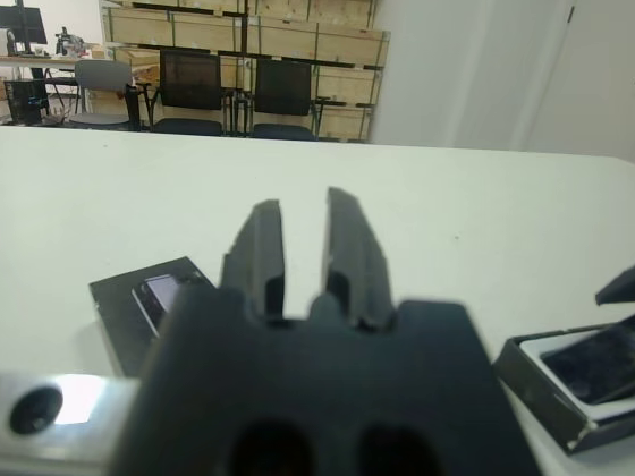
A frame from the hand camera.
how far is it point x=194, y=127 to point x=282, y=88
A. 113 cm
B. 43 cm
C. 70 cm
D. 27 cm
C
Tell me the distance from the viewpoint to point x=282, y=88.
A. 143 cm
B. 227 cm
B
Depth to point x=556, y=116, please.
A. 65 cm
B. 188 cm
C. 320 cm
D. 111 cm
B
How far does point x=253, y=49 lie from the point of view of this shot?
A. 124 cm
B. 467 cm
C. 64 cm
D. 241 cm
D
What's the distance from my viewpoint to point x=209, y=180?
A. 76 cm
B. 43 cm
C. 24 cm
D. 14 cm
B
